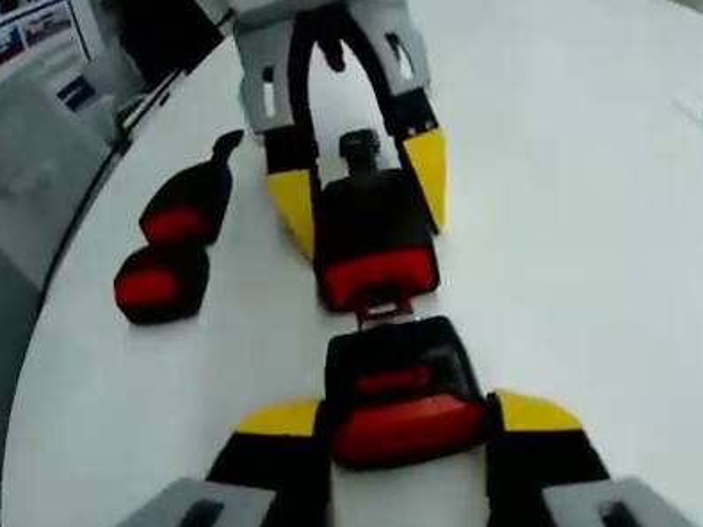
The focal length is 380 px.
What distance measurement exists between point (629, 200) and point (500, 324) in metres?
0.11

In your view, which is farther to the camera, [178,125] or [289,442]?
[178,125]

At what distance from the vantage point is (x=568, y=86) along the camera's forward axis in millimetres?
265

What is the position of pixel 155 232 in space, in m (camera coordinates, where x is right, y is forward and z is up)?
(-0.122, 0.211, 0.017)

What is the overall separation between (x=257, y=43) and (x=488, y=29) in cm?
40.1

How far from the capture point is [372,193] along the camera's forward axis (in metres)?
0.18

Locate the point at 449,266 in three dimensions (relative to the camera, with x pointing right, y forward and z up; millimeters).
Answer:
(46, 172, -2)

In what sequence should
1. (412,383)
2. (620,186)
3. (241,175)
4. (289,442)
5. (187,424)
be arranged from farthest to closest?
1. (241,175)
2. (620,186)
3. (187,424)
4. (412,383)
5. (289,442)

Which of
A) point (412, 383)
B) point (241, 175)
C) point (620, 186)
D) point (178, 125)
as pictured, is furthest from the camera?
point (178, 125)

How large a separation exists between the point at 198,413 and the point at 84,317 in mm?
137

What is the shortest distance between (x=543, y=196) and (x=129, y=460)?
0.26 meters

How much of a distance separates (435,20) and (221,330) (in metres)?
0.55

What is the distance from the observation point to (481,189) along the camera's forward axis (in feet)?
0.66

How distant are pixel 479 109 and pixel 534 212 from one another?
127mm

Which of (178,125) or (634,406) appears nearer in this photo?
(634,406)

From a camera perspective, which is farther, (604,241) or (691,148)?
(691,148)

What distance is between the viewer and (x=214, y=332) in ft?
0.59

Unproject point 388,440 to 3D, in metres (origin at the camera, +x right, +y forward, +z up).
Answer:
(0.010, 0.103, -0.053)

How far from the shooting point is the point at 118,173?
1.198 ft

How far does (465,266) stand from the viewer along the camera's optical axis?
6.66 inches

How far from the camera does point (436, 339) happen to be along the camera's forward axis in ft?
0.40

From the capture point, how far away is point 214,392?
0.16 meters

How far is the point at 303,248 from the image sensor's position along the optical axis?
0.672 feet
